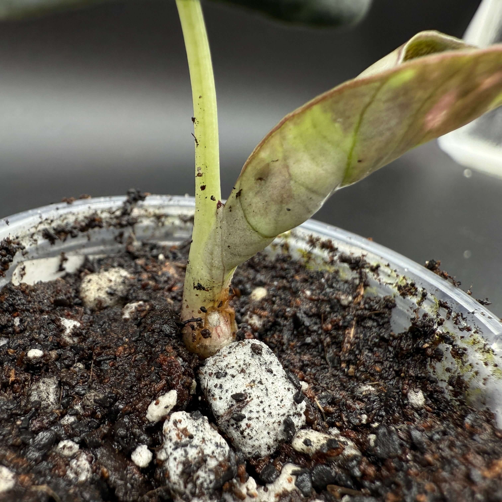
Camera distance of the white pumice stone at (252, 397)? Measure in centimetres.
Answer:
Estimated at 6.9 centimetres.
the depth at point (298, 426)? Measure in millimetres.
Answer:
Approximately 69 millimetres.
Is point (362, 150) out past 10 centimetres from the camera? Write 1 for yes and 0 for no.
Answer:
0
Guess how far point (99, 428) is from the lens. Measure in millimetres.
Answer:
About 68 millimetres.
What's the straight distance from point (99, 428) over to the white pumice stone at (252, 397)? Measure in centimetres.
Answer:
approx 1.9 centimetres
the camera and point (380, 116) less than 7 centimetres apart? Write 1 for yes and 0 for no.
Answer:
1
